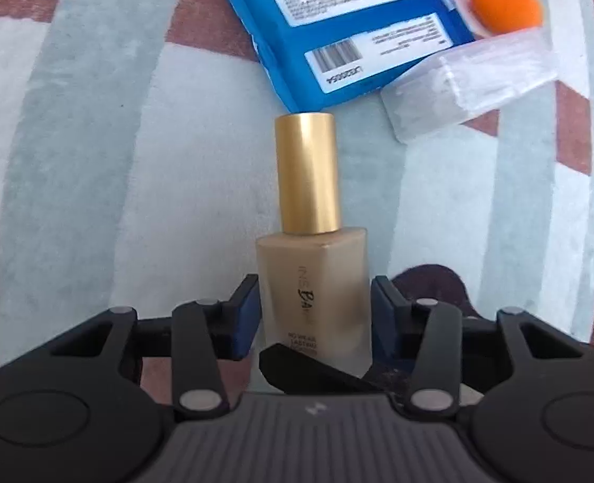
* **range to the blue wipes pack at column 346, row 20:** 173 millimetres
* **the surface at column 175, row 302 depth value:** 175 millimetres
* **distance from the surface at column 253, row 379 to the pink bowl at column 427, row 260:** no pink bowl in view
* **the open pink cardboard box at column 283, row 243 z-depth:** not in view
* **pixel of the checked rug:** column 72, row 105
